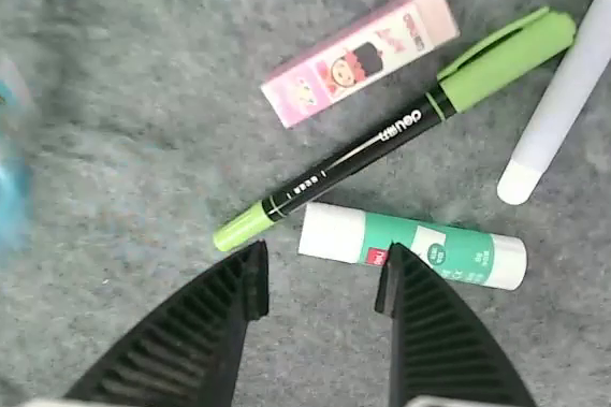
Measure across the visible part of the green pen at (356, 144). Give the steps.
True span ≈ 13.5 cm
Edge pixels: (226, 222), (570, 19)
Span in the image = √((570 − 226)² + (222 − 19)²) = 399 px
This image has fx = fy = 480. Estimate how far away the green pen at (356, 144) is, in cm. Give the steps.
Depth = focal length × true span ÷ span in the image = 480 × 13.5 ÷ 399 = 16.2 cm
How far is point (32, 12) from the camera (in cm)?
15.5
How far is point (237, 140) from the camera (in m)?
0.174
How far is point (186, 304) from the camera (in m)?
0.104
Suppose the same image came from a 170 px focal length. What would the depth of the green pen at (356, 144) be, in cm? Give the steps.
Depth = focal length × true span ÷ span in the image = 170 × 13.5 ÷ 399 = 5.8 cm
